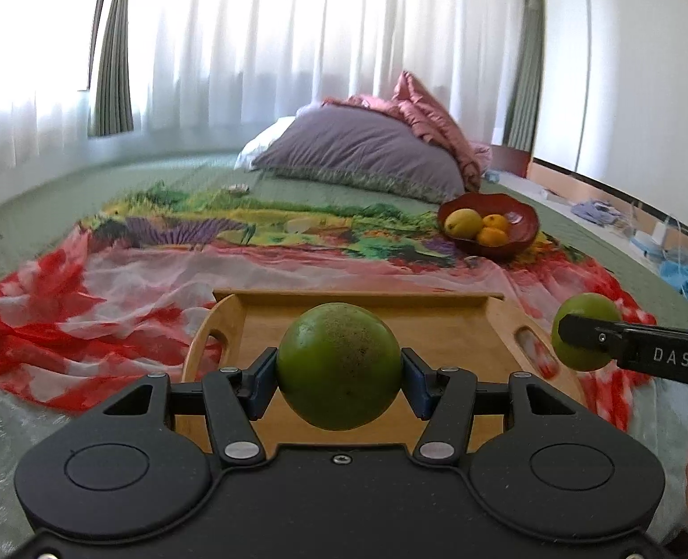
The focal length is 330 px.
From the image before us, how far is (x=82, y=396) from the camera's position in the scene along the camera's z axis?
217mm

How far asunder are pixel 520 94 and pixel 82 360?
6.729 feet

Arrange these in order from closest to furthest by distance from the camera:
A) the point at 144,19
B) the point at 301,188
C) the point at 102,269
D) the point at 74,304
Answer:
the point at 74,304, the point at 102,269, the point at 301,188, the point at 144,19

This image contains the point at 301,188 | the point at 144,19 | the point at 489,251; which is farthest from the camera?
the point at 144,19

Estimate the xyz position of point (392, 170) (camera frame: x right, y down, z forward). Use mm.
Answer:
(139, -314, 915)

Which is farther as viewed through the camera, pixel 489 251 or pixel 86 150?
pixel 86 150

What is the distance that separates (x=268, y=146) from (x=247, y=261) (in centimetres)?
70.9

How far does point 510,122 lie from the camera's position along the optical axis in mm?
1544

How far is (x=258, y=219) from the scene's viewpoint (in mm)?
618

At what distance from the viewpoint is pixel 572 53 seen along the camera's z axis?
39.90 inches

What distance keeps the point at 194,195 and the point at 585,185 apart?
1.530 metres

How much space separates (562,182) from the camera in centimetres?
130.5

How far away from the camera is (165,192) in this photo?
0.780 metres

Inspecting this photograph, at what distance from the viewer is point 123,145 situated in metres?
1.380

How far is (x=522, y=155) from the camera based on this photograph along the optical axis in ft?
5.245

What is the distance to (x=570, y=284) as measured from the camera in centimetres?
50.1

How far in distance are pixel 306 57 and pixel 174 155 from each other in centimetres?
79.1

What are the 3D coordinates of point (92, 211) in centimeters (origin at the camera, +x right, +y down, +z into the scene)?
(-64.3, -16.9, 66.0)

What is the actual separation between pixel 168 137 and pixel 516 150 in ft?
6.199

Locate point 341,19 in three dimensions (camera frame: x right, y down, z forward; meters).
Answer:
(-0.010, -1.246, 1.241)

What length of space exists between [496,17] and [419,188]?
54.83 inches

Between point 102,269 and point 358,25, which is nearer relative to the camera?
point 102,269
